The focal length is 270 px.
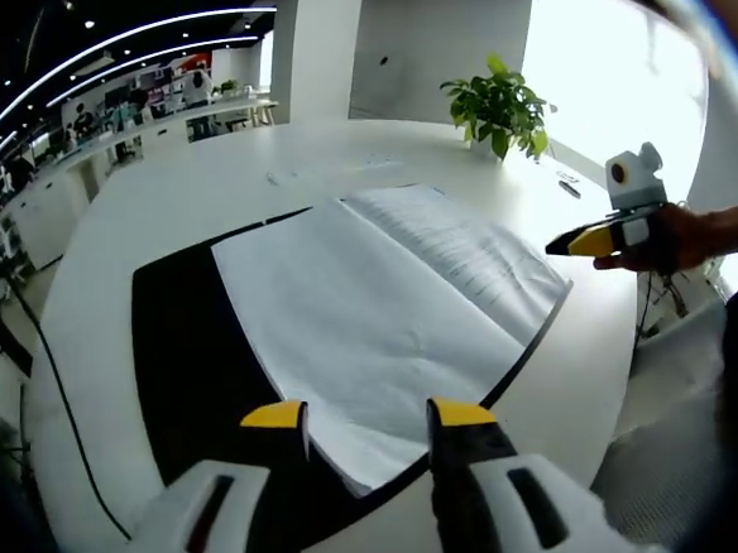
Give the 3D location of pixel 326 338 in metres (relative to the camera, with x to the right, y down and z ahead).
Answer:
(-0.033, 0.049, 0.203)

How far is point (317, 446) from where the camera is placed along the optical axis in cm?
14.0

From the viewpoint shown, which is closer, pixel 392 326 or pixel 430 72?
pixel 392 326

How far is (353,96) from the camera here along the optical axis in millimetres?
3051

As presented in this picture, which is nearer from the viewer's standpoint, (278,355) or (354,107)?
(278,355)

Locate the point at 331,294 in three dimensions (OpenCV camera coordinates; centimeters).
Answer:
(-3.3, 1.6, 23.7)

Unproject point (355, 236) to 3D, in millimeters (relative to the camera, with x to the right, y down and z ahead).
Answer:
(-15, -46, 302)

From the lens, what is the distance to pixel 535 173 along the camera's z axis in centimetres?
79.0

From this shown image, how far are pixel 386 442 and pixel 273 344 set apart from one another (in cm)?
11.1

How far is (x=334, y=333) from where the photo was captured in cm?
20.6

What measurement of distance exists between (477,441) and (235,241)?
30.4 cm

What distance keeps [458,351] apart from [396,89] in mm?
3323

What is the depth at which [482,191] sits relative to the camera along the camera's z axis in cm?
50.3

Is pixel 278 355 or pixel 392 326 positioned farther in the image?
pixel 392 326

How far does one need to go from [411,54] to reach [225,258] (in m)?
3.26

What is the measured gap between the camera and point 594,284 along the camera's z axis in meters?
0.31

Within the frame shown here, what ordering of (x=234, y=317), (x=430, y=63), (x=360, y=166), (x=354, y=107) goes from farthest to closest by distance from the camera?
(x=354, y=107) → (x=430, y=63) → (x=360, y=166) → (x=234, y=317)

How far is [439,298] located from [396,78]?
3292mm

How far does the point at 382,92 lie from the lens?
2.74 meters

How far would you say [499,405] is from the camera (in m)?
0.17

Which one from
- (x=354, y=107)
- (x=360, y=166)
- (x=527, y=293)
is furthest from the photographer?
(x=354, y=107)

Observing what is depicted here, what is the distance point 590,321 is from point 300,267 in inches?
14.11

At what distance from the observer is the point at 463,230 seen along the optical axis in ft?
1.13
